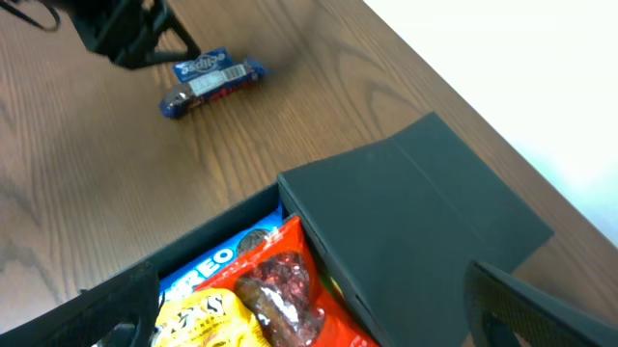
**With the gripper held fixed, is a leftward move what the Oreo pack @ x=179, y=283 needs to line up with it? Write 1 for yes and 0 for no.**
0

**Which way does the lid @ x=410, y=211 have to go in the picture to reach the red candy packet? Up or down?**
Down

**Could you check if the lid is to the left or right of the Oreo pack in this image?**
Right

